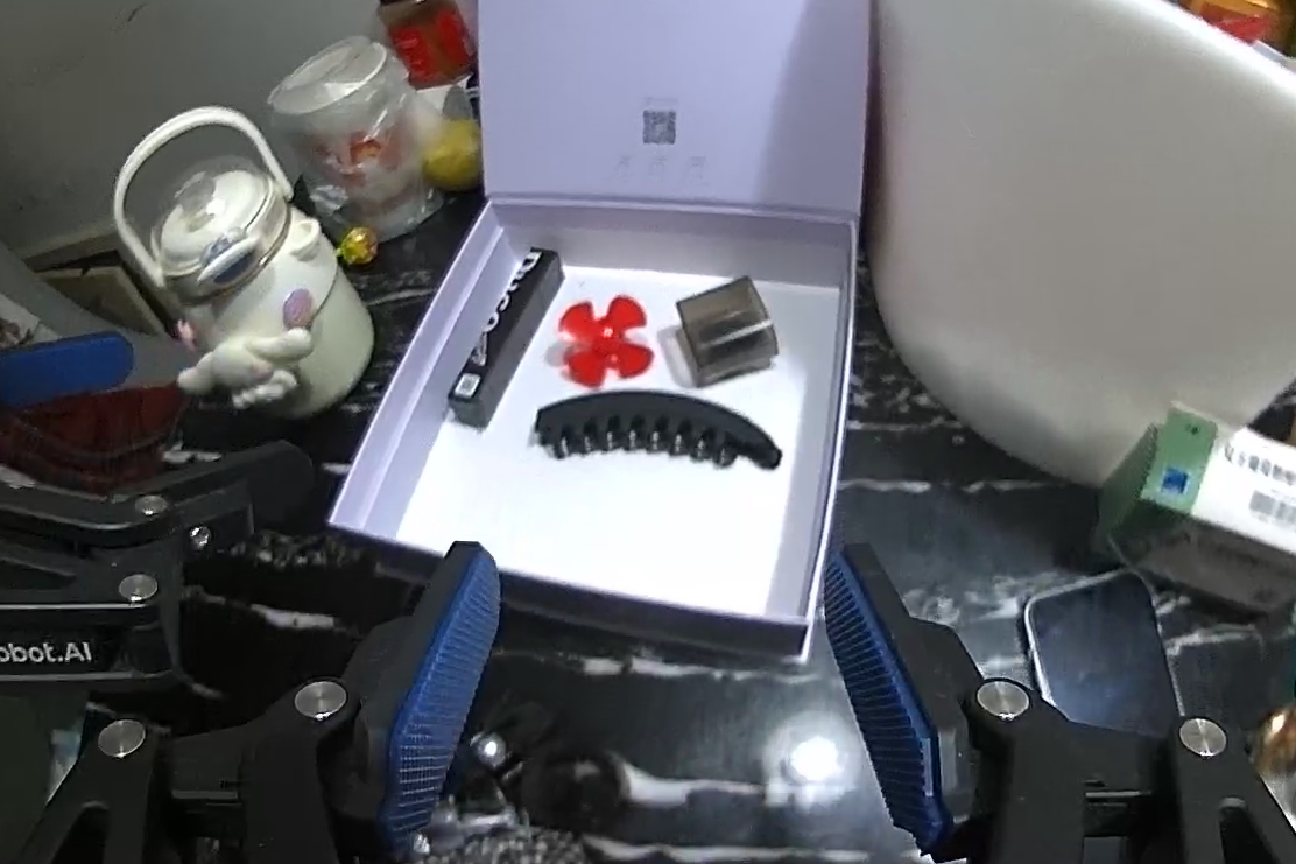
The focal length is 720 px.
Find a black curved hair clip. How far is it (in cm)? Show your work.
Location: (607, 420)
Endpoints: (535, 420), (763, 433)
Size in the image = sqrt((763 - 535)^2 + (433 - 420)^2) = 228 px
Real size ≈ 11.8 cm
Distance from the camera = focal length * real size / size in the image = 720 * 11.8 / 228 = 37.3 cm
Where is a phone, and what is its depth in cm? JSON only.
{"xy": [1099, 662], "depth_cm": 26.7}
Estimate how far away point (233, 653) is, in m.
0.329
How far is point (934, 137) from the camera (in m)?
0.291
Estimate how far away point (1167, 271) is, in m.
0.218
